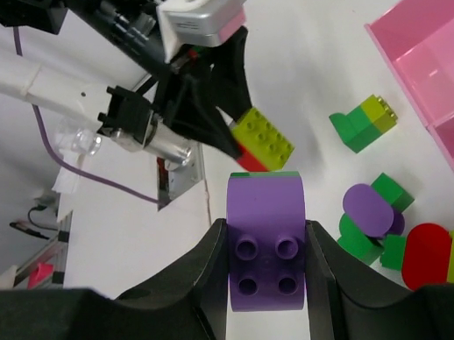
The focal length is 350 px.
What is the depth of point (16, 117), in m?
1.019
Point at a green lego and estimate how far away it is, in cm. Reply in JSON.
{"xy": [386, 187], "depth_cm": 34.4}
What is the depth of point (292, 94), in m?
0.518
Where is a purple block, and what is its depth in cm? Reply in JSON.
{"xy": [265, 205], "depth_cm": 14.0}
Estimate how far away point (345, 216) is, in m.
0.362
